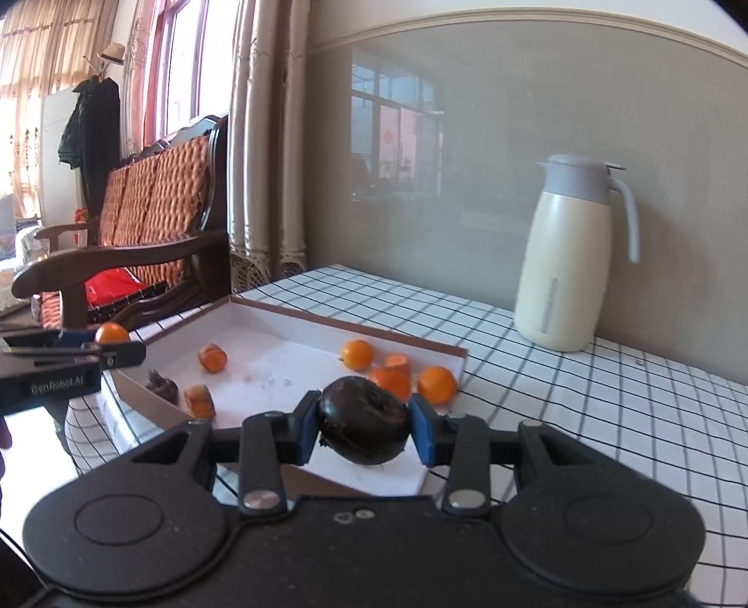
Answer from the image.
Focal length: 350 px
Between the dark fruit @ (364,423) and the small orange fruit @ (437,385), the object deeper in the scene is the small orange fruit.
The dark fruit @ (364,423) has a width of 3.4cm.
